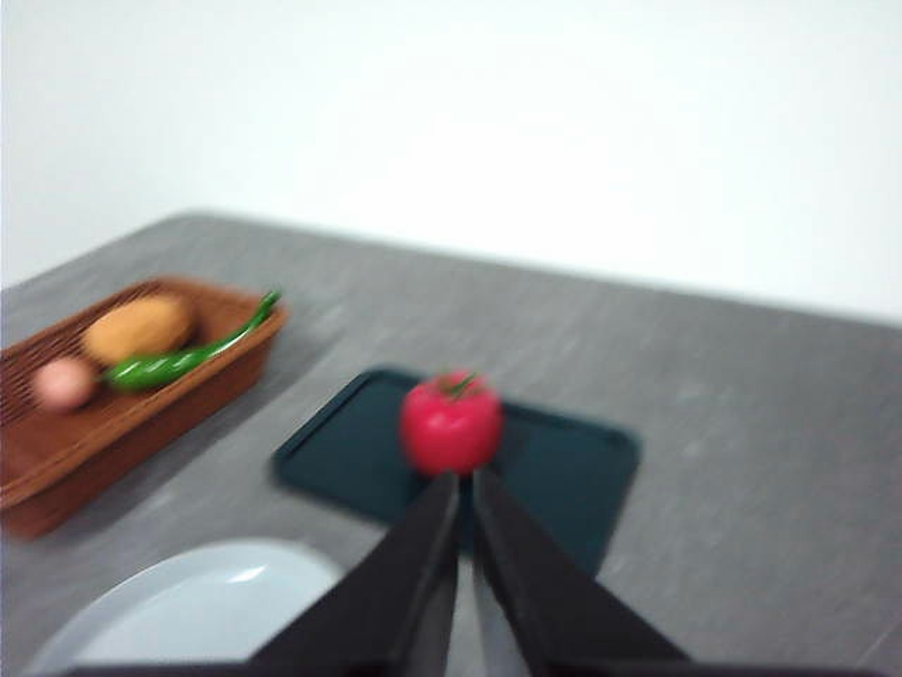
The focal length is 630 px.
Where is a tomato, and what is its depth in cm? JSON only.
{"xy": [448, 421], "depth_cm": 45.2}
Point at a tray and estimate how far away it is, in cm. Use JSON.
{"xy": [564, 473], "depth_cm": 48.9}
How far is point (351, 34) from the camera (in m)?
0.771
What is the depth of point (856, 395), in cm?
56.5
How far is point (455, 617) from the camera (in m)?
0.393
